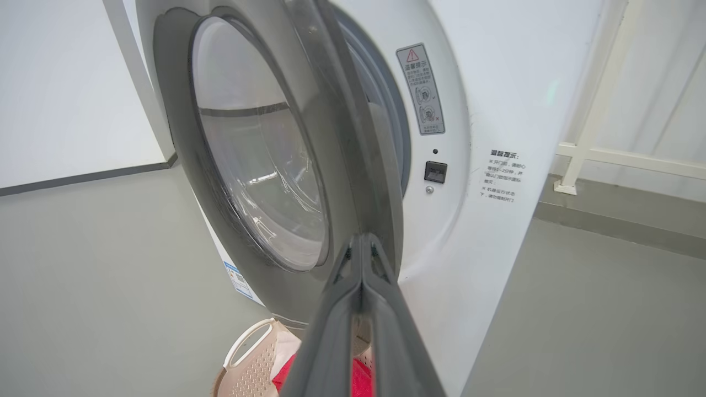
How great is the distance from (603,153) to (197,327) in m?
1.269

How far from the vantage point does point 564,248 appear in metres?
0.815

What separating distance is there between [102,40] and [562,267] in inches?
76.00

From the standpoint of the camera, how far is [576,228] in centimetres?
87.3

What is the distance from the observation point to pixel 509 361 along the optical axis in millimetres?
546

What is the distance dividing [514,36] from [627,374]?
28.65 inches

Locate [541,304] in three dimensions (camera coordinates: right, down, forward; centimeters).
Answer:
(47.8, 26.7, 65.9)

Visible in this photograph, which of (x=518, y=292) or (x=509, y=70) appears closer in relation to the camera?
(x=509, y=70)

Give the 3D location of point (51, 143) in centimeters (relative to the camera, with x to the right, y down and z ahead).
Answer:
(-132.9, -24.5, 112.8)

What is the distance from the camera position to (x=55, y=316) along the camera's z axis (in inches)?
25.65

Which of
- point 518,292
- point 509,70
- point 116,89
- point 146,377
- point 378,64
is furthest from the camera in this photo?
point 116,89

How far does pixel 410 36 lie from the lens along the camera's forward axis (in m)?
0.231

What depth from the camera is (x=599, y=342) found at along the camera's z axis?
1.865ft

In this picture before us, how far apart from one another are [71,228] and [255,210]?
1.062 m

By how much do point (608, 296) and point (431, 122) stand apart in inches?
31.32

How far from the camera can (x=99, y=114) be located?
1.196 m

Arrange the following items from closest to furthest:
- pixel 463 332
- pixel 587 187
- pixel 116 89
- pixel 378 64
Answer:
pixel 378 64 → pixel 463 332 → pixel 587 187 → pixel 116 89

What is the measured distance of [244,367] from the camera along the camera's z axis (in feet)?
1.494

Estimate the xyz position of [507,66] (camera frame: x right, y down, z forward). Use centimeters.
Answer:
(11.5, -9.7, 19.4)

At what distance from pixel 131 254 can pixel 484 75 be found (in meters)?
1.073

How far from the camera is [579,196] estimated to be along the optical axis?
0.901m

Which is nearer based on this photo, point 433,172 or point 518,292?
point 433,172
